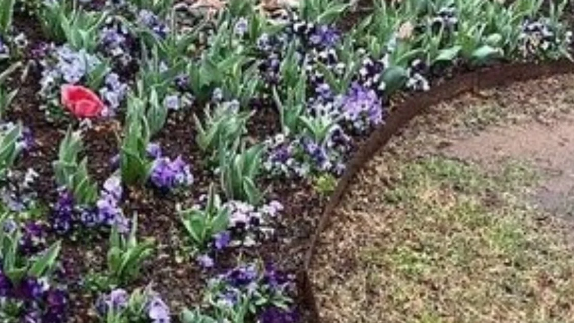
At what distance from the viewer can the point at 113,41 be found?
13.8 ft

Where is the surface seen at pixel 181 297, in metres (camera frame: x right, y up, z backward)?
(-0.25, -0.32, -3.04)

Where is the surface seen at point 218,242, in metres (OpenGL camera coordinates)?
(-0.17, -0.21, -3.23)

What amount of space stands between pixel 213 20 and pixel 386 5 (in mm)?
864

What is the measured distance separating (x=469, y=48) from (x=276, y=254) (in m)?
1.74

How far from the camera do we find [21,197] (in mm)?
3274

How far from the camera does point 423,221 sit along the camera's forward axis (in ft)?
12.5

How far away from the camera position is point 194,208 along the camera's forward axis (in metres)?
3.32

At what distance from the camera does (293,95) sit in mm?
3994

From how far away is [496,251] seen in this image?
368 centimetres

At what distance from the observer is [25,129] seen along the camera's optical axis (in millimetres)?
3701

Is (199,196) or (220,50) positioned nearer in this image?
(199,196)

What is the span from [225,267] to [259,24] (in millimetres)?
1522

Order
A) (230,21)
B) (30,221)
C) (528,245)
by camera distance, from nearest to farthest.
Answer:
(30,221), (528,245), (230,21)

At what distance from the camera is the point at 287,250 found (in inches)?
132

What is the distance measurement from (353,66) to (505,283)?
3.46 feet

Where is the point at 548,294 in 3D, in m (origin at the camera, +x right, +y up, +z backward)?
(0.71, -0.36, -3.47)

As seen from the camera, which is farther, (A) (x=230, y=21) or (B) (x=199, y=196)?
(A) (x=230, y=21)

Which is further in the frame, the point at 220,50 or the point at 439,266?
the point at 220,50

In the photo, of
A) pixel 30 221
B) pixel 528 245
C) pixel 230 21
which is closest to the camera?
pixel 30 221

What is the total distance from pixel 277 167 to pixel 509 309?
0.80 metres

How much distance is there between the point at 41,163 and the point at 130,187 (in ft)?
0.90

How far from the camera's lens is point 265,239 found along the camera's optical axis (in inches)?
133
